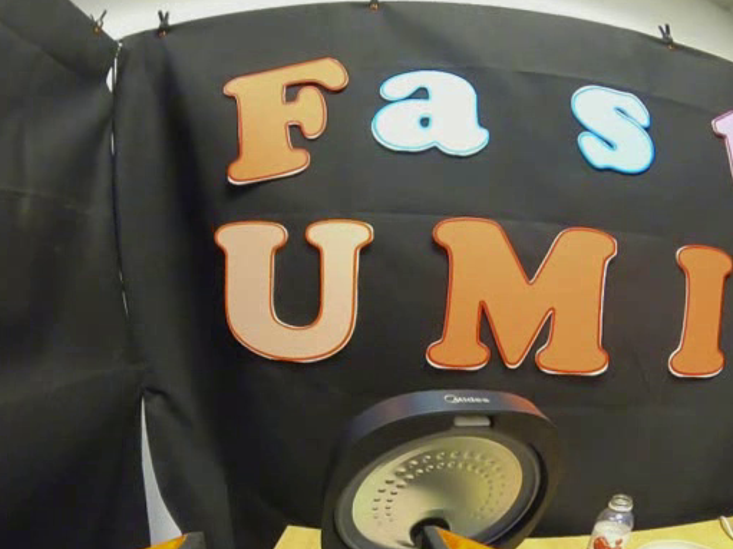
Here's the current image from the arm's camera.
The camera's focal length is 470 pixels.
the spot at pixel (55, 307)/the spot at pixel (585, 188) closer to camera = the spot at pixel (55, 307)
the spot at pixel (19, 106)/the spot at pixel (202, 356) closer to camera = the spot at pixel (19, 106)
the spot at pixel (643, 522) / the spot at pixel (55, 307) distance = 1329 mm
